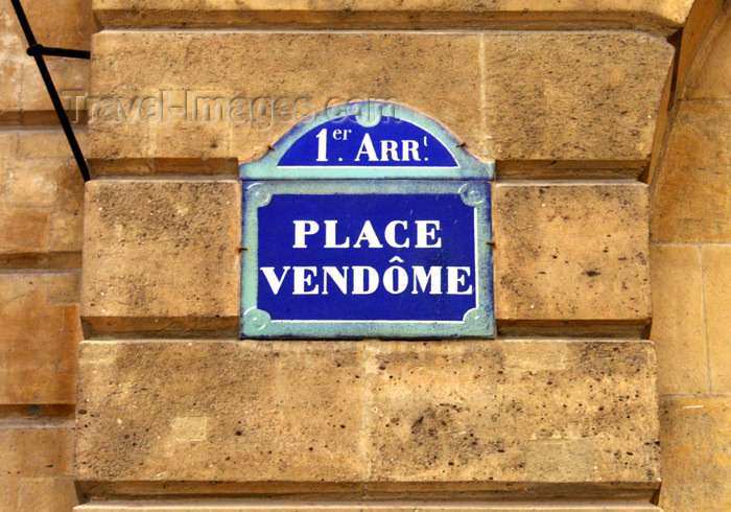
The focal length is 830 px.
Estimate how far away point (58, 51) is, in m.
3.961
